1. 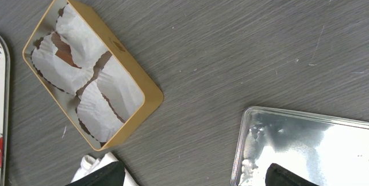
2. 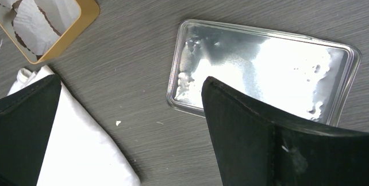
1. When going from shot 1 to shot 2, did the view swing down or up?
down
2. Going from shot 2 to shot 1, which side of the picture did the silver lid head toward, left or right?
right
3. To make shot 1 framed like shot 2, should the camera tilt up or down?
down
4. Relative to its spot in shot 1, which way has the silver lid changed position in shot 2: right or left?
left
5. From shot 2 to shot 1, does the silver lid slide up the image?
no
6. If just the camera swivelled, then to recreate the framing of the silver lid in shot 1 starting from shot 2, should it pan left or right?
left
